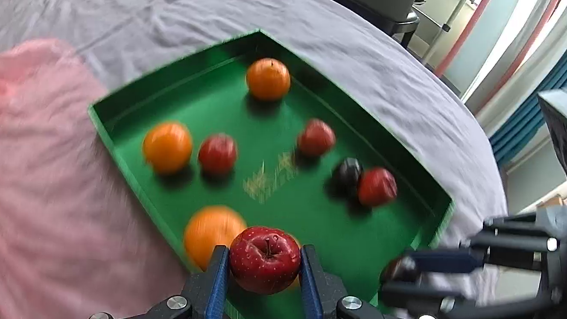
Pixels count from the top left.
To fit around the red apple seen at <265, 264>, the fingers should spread 30 millimeters.
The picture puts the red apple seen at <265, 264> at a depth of 101 millimeters.
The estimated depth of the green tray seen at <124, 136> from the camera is 221 millimeters.
